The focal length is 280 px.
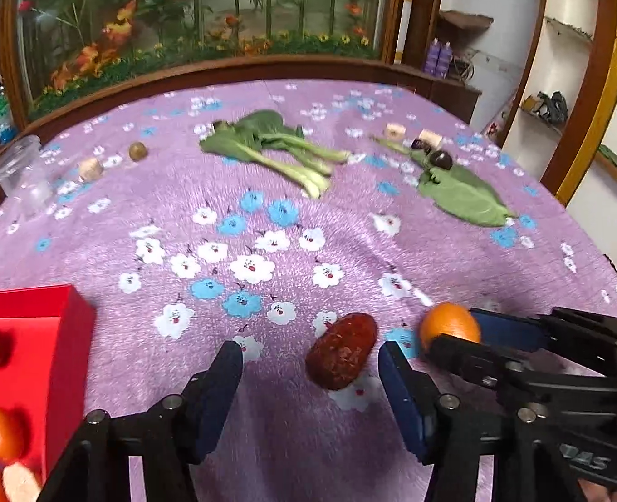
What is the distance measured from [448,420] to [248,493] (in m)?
0.10

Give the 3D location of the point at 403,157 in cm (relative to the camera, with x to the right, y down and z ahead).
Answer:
(11.5, -11.6, 31.4)

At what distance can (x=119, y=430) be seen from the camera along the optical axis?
0.06m

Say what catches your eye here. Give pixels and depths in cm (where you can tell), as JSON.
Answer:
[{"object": "red date", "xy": [341, 351], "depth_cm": 12.1}, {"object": "tablecloth", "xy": [266, 203], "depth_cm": 20.2}, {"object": "red box", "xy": [58, 326]}]

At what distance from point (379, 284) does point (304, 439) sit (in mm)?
106

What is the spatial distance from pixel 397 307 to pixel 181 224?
17.1 cm

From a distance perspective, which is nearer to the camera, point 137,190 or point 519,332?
point 519,332

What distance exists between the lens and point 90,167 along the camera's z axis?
24.6 cm

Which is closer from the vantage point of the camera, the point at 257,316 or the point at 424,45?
the point at 257,316

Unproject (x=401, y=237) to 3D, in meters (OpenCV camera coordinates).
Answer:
(0.068, -0.011, 0.196)

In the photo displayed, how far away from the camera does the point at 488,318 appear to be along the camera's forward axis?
0.444ft

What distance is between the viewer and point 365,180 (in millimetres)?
252

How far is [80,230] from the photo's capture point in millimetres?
197

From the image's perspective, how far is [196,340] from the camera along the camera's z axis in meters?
0.14

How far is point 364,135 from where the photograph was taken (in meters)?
0.35

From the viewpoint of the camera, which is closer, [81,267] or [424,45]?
[81,267]

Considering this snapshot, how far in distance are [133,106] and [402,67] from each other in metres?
1.32

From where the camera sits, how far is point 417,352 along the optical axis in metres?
0.14
